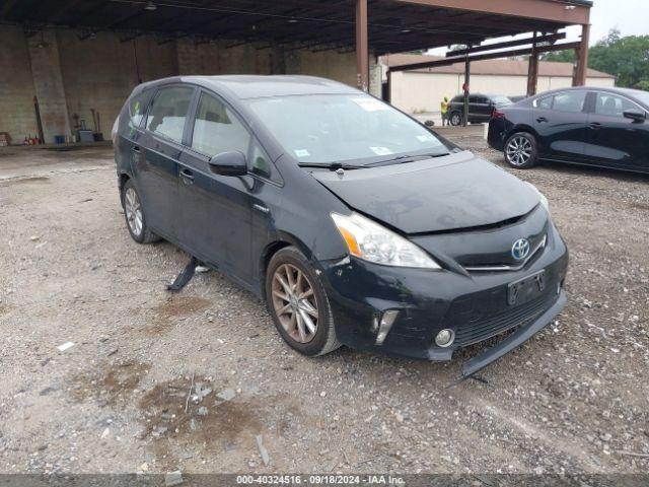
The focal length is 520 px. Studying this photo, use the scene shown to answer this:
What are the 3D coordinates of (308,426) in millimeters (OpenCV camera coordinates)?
(-81, 938, 2639)

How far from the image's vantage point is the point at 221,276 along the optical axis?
4.48 meters

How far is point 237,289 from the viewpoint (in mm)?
4238

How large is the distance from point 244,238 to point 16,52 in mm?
19991

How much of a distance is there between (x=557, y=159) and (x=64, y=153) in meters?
13.0

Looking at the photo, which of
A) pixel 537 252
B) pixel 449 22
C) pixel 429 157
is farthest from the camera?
pixel 449 22

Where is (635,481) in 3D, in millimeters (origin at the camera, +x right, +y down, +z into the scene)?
(1358, 1039, 2250)

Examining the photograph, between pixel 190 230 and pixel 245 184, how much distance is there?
98cm

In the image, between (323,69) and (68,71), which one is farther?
(323,69)

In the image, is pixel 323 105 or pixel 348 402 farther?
pixel 323 105

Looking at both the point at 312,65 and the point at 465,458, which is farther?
the point at 312,65

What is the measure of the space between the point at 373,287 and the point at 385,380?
0.68m

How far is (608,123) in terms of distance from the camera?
769 centimetres

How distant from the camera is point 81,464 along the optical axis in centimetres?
242

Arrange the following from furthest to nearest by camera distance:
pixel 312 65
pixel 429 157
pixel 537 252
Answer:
pixel 312 65 → pixel 429 157 → pixel 537 252

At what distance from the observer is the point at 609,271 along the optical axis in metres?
4.43

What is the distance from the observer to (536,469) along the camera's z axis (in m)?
2.33

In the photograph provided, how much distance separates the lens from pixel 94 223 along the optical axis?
6.28 m

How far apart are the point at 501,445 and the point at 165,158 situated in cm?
326

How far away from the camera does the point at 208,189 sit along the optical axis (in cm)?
371

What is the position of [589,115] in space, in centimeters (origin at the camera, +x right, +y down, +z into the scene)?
(409, -198, 795)

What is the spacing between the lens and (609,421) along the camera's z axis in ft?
8.56

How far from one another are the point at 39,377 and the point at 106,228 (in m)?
3.20
